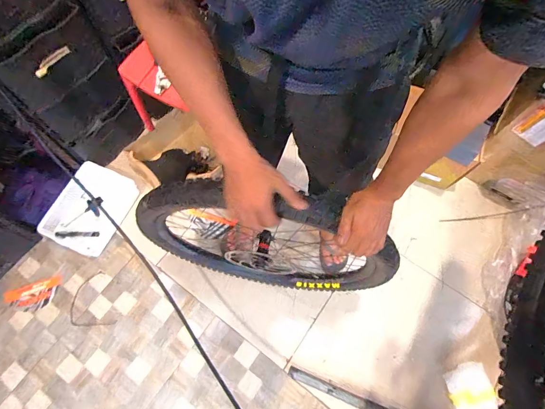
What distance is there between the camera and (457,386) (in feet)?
3.442

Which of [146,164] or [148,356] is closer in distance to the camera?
[148,356]

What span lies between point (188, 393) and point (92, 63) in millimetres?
1144

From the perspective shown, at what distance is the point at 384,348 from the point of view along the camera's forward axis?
1.106 meters

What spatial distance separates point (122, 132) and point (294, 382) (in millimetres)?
1174

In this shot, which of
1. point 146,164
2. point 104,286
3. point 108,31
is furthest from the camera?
point 146,164

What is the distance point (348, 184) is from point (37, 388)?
1.210 metres

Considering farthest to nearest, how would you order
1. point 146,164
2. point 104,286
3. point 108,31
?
point 146,164 → point 104,286 → point 108,31

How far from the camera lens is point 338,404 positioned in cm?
105.1

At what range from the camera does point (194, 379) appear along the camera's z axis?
104.9 centimetres

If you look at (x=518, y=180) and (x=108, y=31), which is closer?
(x=108, y=31)

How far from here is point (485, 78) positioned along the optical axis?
333 mm

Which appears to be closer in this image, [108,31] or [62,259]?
[108,31]

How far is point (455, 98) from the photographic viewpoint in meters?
0.389

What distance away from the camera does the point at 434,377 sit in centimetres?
106.9

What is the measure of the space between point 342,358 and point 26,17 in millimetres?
1369

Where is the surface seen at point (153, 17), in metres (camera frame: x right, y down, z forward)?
(-0.139, -0.216, 0.360)

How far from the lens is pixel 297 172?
128.8 centimetres

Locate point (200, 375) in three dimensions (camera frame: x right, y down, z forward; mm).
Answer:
(-243, 573, 1051)

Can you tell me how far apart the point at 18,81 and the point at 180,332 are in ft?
2.999

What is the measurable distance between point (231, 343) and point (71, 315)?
59.6 cm

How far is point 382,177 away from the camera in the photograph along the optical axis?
1.737 ft

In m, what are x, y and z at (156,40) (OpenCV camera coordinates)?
(-0.141, -0.199, 0.378)
